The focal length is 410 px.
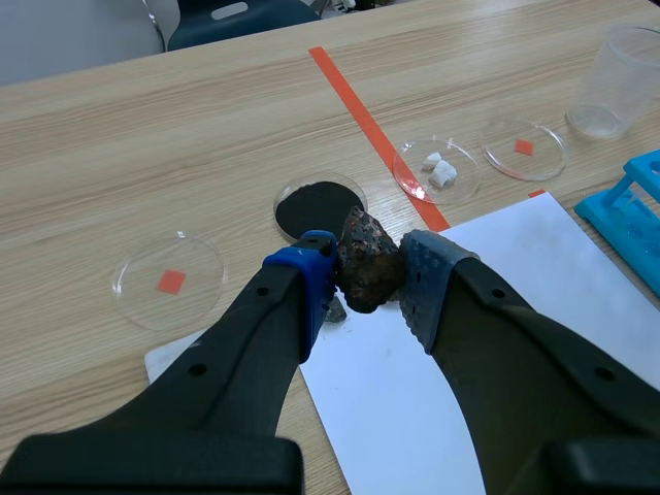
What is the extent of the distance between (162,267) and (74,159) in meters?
0.179

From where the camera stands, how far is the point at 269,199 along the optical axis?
39.7 cm

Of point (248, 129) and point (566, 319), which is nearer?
point (566, 319)

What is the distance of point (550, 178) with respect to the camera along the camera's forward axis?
0.423 metres

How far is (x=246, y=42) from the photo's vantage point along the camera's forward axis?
545 millimetres

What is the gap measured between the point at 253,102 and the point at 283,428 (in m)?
0.364

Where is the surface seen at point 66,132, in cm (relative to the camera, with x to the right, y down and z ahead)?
(-29.5, -13.5, 44.3)

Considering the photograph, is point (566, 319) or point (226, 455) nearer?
point (226, 455)

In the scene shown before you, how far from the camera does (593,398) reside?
68 mm

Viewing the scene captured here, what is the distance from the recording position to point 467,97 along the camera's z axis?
1.615 feet

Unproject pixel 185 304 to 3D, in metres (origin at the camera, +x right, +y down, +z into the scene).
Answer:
(-0.123, 0.041, 0.335)

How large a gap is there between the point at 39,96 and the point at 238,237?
1.081ft

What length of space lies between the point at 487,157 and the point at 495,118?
70mm

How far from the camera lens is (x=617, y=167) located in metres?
0.434

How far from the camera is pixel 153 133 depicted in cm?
44.5

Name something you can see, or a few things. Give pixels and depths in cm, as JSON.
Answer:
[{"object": "paper", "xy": [377, 392], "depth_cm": 30.0}]

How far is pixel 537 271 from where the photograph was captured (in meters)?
0.361

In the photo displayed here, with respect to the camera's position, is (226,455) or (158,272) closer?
(226,455)
